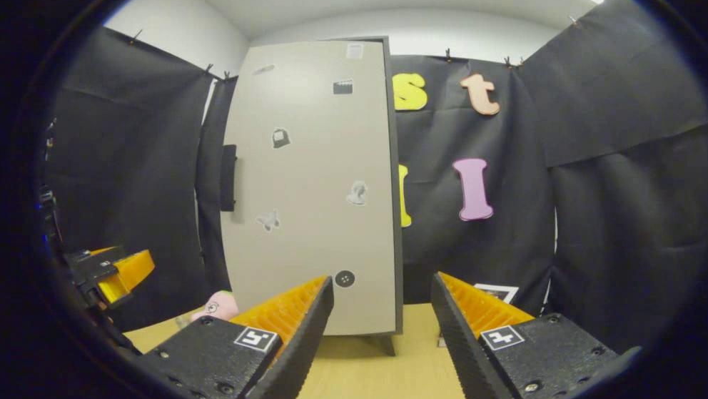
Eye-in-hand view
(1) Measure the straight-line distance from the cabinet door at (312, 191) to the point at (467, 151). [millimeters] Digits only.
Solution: 847
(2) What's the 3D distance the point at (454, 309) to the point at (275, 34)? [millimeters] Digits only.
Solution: 2370
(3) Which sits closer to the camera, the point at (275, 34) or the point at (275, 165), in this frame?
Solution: point at (275, 165)
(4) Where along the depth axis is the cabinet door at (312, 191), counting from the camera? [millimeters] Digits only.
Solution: 440
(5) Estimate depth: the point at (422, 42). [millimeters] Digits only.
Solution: 1091
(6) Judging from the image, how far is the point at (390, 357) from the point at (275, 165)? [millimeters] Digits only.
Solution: 614
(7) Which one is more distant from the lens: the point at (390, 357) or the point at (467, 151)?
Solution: point at (467, 151)
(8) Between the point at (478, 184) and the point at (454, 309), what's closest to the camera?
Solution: point at (454, 309)
